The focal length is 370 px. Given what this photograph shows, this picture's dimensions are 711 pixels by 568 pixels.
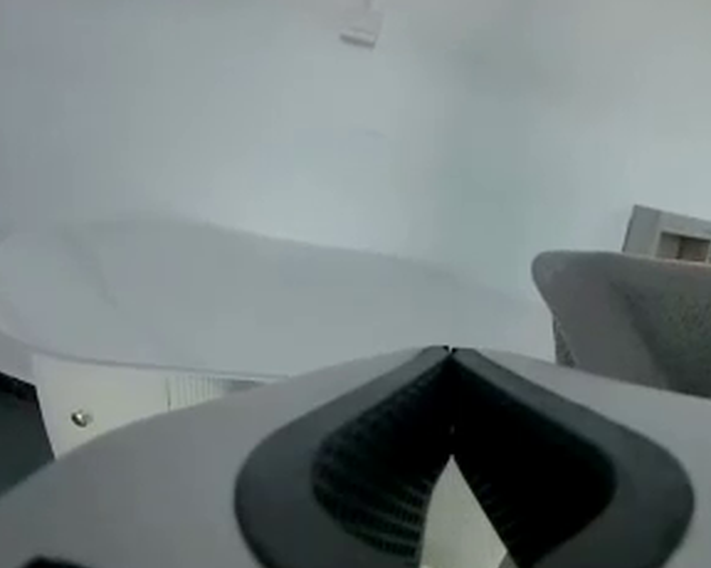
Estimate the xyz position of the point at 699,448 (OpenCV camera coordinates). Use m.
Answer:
(0.060, 0.036, 0.052)

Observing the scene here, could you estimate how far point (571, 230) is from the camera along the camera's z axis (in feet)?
3.451

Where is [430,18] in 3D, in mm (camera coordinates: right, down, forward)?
(174, -692, 801)

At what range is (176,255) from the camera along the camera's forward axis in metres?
0.756

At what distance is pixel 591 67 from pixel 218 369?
122.1 centimetres

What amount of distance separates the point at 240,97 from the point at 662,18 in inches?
56.88

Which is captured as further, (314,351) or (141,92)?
(141,92)

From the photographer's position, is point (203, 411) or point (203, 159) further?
point (203, 159)

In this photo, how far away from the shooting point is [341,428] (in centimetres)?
8.0

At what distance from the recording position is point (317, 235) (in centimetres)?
100.4

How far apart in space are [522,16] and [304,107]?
2.239 ft

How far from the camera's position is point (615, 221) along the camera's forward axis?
1055mm

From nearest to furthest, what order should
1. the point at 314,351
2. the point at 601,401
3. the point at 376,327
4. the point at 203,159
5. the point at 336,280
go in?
the point at 601,401, the point at 314,351, the point at 376,327, the point at 336,280, the point at 203,159

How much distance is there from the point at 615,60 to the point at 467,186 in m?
0.680

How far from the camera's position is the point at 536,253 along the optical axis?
106.7 cm

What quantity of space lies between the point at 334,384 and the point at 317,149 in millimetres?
904

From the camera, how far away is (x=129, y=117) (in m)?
0.870

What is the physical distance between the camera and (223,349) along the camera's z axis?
51.4 centimetres

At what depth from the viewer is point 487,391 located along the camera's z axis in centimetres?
9.4

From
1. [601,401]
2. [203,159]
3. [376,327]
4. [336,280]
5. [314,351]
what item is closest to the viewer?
[601,401]

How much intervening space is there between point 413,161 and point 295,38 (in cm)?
44.9

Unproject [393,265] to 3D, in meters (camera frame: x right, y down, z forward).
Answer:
(0.099, -0.047, 0.994)

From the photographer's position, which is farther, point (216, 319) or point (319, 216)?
point (319, 216)
